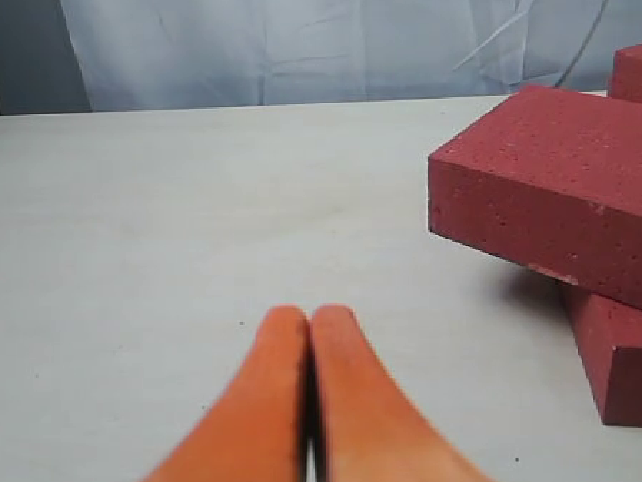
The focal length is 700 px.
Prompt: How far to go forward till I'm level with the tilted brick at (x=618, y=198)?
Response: About 18.6 centimetres.

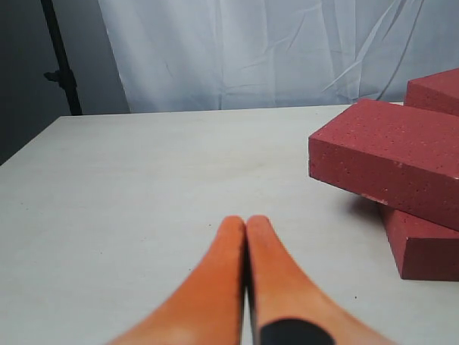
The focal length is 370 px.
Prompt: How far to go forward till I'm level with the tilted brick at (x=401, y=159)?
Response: About 18.6 centimetres.

